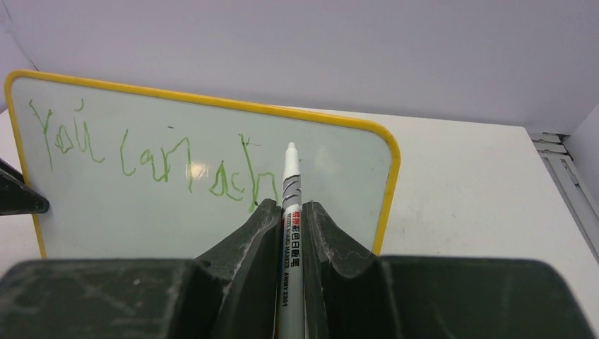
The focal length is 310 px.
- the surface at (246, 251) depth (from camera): 8.2 cm
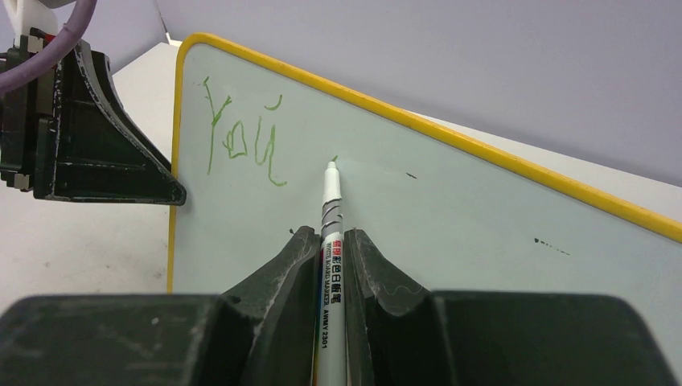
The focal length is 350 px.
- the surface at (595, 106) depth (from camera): 47.3 cm
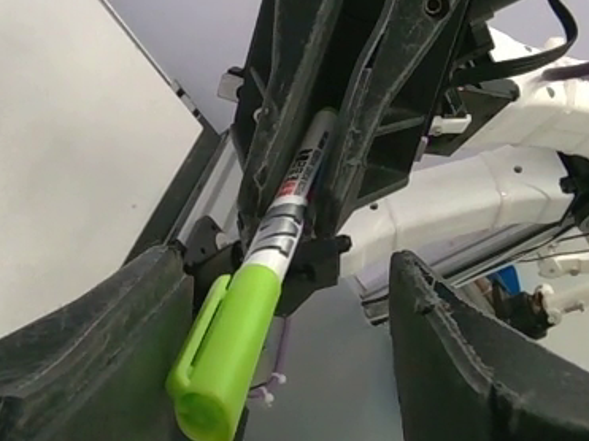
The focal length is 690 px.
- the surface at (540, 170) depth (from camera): 54.0 cm
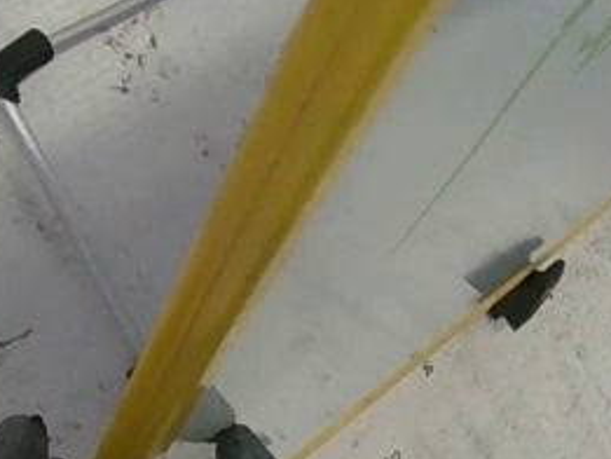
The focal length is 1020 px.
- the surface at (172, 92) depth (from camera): 33.0 cm
